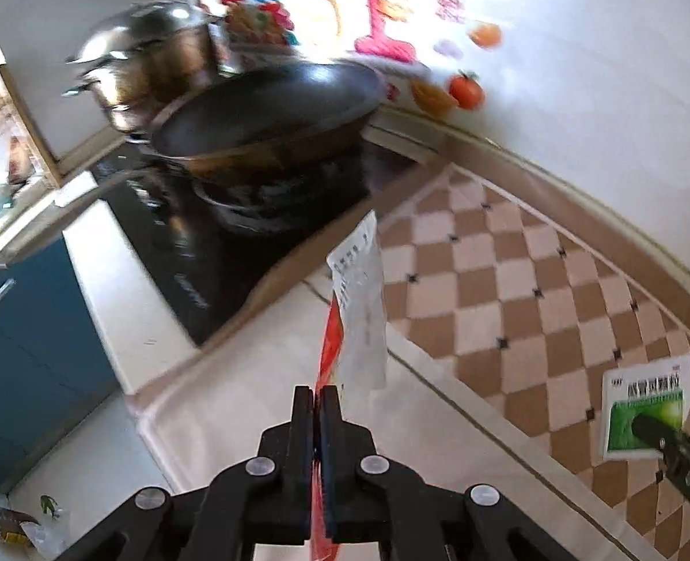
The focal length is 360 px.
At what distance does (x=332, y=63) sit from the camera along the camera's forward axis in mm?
446

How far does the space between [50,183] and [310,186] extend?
73.6 cm

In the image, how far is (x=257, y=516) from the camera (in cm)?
6.1

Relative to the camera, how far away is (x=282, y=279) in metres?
0.371

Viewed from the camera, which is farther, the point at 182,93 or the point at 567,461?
the point at 182,93

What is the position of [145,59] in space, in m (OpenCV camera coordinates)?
(-0.335, -0.398, 0.442)

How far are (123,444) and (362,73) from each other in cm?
133.3

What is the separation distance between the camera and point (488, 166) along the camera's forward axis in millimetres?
456

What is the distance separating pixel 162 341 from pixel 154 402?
0.073 m

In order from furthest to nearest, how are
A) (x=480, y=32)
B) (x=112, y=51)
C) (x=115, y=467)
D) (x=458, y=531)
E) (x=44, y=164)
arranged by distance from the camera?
(x=115, y=467), (x=44, y=164), (x=112, y=51), (x=480, y=32), (x=458, y=531)

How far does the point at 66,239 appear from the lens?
1.652 ft

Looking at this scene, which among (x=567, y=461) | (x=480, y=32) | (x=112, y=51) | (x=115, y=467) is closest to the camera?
(x=567, y=461)

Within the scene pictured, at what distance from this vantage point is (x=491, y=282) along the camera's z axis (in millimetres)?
351

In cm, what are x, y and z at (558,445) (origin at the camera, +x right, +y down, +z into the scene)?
(19.5, 14.2, 24.1)

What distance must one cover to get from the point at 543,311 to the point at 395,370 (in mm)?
175

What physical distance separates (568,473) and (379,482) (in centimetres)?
27.5

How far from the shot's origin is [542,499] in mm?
215

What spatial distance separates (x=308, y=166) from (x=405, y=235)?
0.136 meters

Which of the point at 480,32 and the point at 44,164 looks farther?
the point at 44,164

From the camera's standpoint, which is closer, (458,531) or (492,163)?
(458,531)

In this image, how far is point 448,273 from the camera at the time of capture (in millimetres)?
363

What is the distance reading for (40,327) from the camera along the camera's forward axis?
720mm

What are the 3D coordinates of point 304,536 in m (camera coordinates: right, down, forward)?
(-0.008, 0.057, 0.062)
